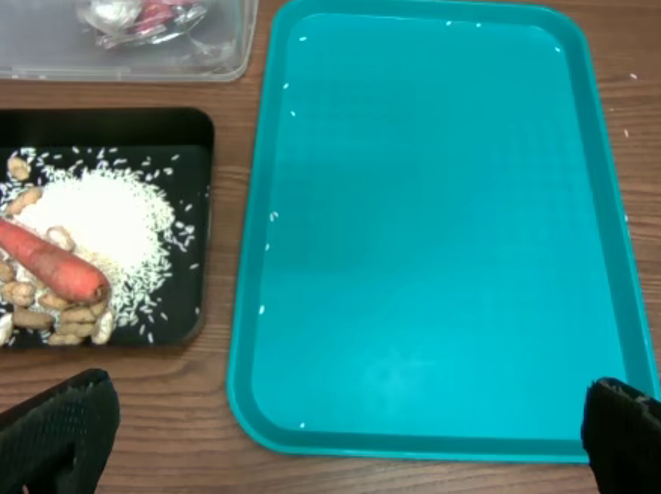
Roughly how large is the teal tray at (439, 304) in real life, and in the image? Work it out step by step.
Real span ≈ 30.3 cm
Edge pixels: (245, 221), (627, 234)
Apparent span = sqrt((627 - 245)^2 + (234 - 221)^2) = 382 px
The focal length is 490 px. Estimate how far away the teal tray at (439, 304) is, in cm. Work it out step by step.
Depth = focal length * real span / apparent span = 490 * 30.3 / 382 = 38.9 cm
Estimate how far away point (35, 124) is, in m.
0.39
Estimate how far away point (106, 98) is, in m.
0.43
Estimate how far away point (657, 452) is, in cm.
7.4
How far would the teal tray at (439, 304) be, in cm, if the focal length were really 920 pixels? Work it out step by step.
Depth = focal length * real span / apparent span = 920 * 30.3 / 382 = 73.0 cm
